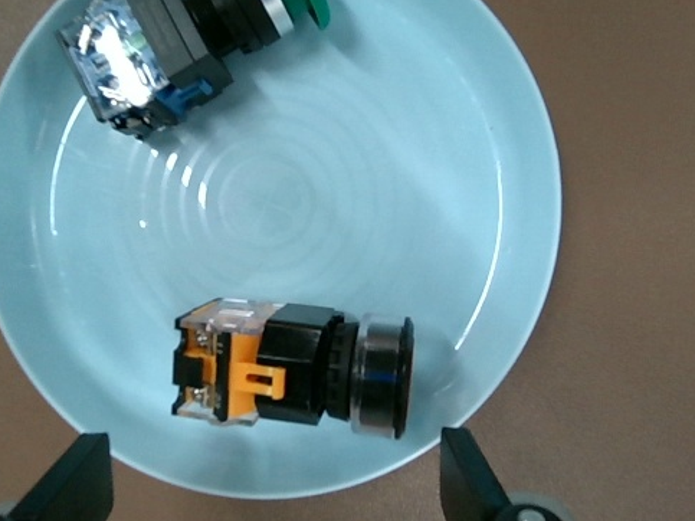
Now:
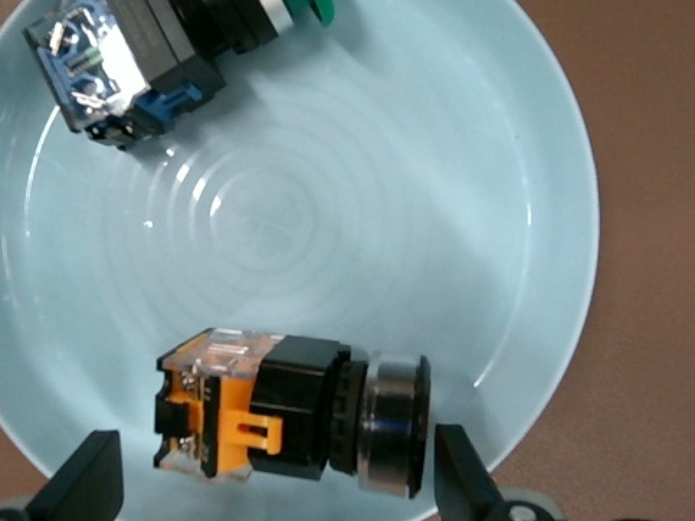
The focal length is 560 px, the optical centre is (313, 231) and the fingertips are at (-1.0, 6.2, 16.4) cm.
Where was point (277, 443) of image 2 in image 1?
[280, 390]
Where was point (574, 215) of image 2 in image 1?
[540, 197]
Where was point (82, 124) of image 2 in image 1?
[107, 115]
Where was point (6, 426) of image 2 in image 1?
[37, 383]
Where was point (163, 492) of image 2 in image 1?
[179, 440]
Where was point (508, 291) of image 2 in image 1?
[483, 264]
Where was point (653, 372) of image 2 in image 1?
[611, 335]
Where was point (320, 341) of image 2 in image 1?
[316, 308]
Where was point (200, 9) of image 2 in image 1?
[212, 14]
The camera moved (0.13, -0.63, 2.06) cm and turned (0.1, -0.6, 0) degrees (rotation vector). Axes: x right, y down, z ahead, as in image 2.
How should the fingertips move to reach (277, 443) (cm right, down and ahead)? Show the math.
Match in image 1: (280, 390)
Lens distortion: small
Without the rotation = (280, 390) rotated by (-0.1, 0.6, 0) degrees = (286, 391)
Disparity in y = 391 − 443 = -52 px
Pixels from centre = 391 − 231 = 160 px
Depth = (focal length × move down − pixels from centre × move ahead) ÷ disparity = (560 × (-0.63) − 160 × 2.06) ÷ (-52) = (-352.8 − 329.6) ÷ (-52) = -682.4 ÷ (-52) = 13.1 cm
Right of the camera = (x − centre x) × depth ÷ focal length = (277 − 313) × 13.1 ÷ 560 = -0.8 cm
Down from the camera = (y − centre y) × depth ÷ focal length = (443 − 231) × 13.1 ÷ 560 = 5.0 cm
From the fingertips = (right, down, depth) − fingertips = (-0.8, 5.0, 13.1) − (-1.0, 6.2, 16.4) = (0.2, -1.2, -3.3) cm
Between the fingers? maybe
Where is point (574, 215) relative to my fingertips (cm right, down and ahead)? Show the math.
Match in image 1: (540, 197)
Lens distortion: small
Without the rotation = (540, 197) rotated by (-0.1, 0.6, 0) degrees = (547, 198)
Disparity in x = 547 − 574 = -27 px
Pixels from centre = 547 − 313 = 234 px
Depth = (focal length × move right − pixels from centre × move ahead) ÷ disparity = (560 × 0.13 − 234 × 2.06) ÷ (-27) = (72.8 − 482.04) ÷ (-27) = -409.24 ÷ (-27) = 15.2 cm
Right of the camera = (x − centre x) × depth ÷ focal length = (574 − 313) × 15.2 ÷ 560 = 7.1 cm
Down from the camera = (y − centre y) × depth ÷ focal length = (215 − 231) × 15.2 ÷ 560 = -0.4 cm
From the fingertips = (right, down, depth) − fingertips = (7.1, -0.4, 15.2) − (-1.0, 6.2, 16.4) = (8.1, -6.6, -1.2) cm
Between the fingers? no
